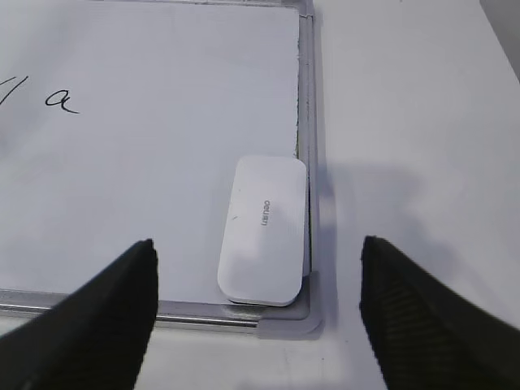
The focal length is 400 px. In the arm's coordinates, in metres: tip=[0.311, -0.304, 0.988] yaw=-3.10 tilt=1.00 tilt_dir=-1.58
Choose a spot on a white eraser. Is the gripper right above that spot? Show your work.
White eraser: pixel (264, 231)
Going straight down, the gripper lands at: (231, 366)
Offset right in the image ≈ 0.022 m
Offset up in the image ≈ 0.087 m
Image right, in the arm's axes = (cos(yaw), sin(yaw)) = (cos(-3.10), sin(-3.10)) = (-0.999, -0.042)
Image up, in the arm's axes = (-sin(yaw), cos(yaw)) = (0.042, -0.999)
Move = offset right × image right + offset up × image up = 0.022 × (-0.999, -0.042) + 0.087 × (0.042, -0.999) = (-0.018, -0.088) m
New position = tip + move = (0.311, -0.304) + (-0.018, -0.088) = (0.293, -0.392) m
Distance to move = √((-0.018)² + (-0.088)²) = 0.090 m
Lined up (within 0.02 m)? 0.090 ≥ 0.02, so no
